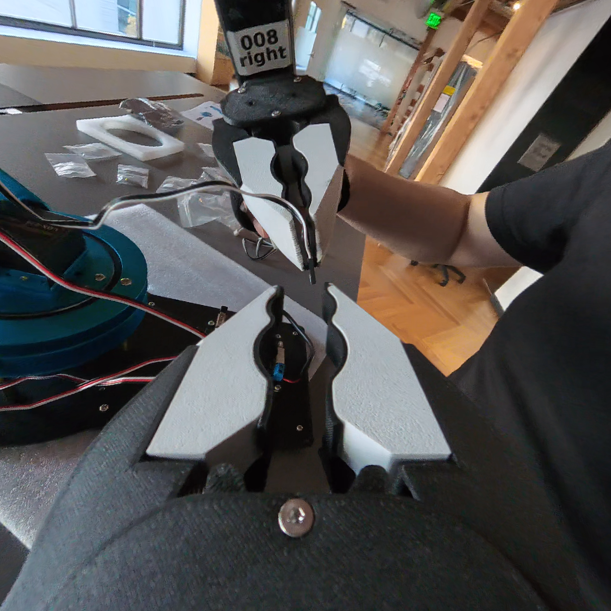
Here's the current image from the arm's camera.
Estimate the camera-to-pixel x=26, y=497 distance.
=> 15.6 cm
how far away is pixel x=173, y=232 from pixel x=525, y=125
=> 565.0 cm
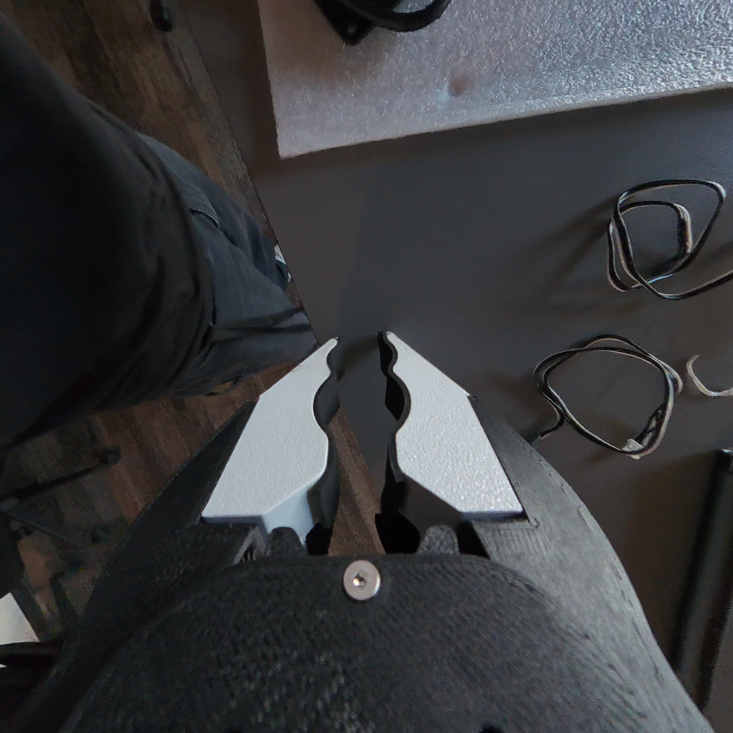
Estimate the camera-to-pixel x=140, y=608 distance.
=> 5.0 cm
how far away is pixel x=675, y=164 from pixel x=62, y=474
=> 203.7 cm
